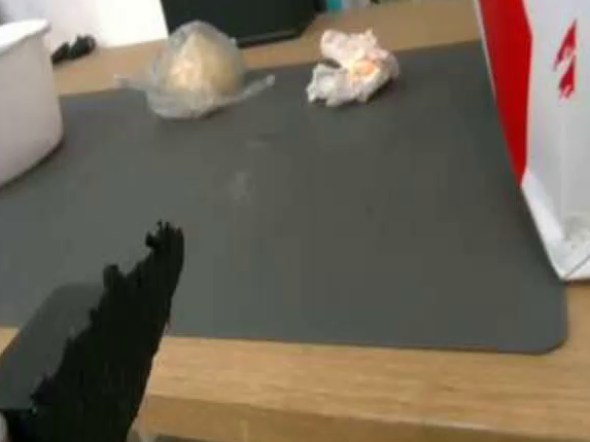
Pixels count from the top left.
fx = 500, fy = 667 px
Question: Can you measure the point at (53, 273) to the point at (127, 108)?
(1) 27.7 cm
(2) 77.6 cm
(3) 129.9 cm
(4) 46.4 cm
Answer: (1) 27.7 cm

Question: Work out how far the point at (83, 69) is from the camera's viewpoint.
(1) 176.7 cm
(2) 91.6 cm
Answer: (2) 91.6 cm

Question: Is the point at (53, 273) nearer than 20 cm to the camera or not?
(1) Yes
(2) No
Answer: (2) No

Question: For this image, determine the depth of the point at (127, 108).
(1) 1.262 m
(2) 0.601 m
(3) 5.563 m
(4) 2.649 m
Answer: (2) 0.601 m

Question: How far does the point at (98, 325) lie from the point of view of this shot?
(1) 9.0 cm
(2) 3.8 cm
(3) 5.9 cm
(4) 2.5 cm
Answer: (1) 9.0 cm

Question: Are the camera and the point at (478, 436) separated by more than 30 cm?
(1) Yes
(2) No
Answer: (2) No

